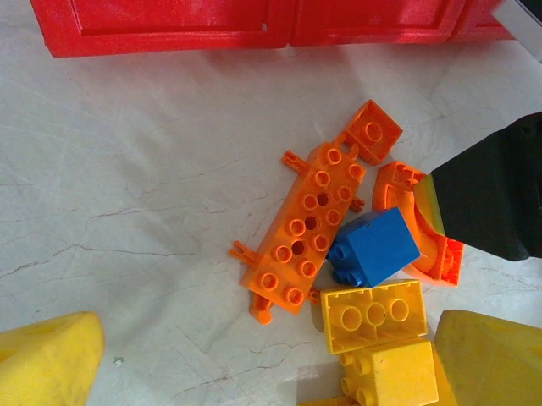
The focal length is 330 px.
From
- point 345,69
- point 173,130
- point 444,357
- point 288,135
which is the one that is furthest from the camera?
point 345,69

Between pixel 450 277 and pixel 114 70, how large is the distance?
238 millimetres

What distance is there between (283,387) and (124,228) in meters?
0.122

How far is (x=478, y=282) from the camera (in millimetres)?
239

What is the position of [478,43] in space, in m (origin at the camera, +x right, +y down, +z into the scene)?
(0.181, -0.137, 0.280)

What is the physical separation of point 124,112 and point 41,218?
0.069 metres

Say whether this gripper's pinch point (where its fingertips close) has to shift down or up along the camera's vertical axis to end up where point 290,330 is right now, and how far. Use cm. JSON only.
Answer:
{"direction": "down", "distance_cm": 3.7}

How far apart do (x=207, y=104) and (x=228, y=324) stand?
0.126 metres

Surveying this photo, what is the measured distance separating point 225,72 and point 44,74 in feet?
0.318

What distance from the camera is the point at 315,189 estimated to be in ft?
0.618

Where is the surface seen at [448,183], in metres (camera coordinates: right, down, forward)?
(0.092, -0.010, 0.167)

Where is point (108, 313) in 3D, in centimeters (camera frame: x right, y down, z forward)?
(-7.7, 5.4, 16.3)

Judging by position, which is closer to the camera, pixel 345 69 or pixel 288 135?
pixel 288 135

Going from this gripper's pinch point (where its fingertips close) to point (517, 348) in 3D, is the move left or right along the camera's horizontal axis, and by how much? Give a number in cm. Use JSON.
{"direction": "right", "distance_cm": 5.1}

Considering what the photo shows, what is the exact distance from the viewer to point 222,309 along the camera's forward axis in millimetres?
180

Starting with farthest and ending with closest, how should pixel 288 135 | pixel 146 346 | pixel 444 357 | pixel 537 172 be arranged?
1. pixel 288 135
2. pixel 146 346
3. pixel 537 172
4. pixel 444 357

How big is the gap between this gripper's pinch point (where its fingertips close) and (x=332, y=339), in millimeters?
97

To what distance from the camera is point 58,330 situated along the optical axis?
0.077 meters

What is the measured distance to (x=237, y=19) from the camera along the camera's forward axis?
169 millimetres

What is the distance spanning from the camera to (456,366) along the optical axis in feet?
0.278

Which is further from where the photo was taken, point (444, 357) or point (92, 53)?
point (92, 53)

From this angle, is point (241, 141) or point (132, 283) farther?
point (241, 141)

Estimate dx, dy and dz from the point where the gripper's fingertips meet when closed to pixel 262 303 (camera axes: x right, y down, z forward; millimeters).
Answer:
(-3, 17, 82)

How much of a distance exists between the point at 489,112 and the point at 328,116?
0.496 ft

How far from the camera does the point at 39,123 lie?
0.546ft

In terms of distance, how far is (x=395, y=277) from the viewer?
0.712 ft

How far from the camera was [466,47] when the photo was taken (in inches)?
10.80
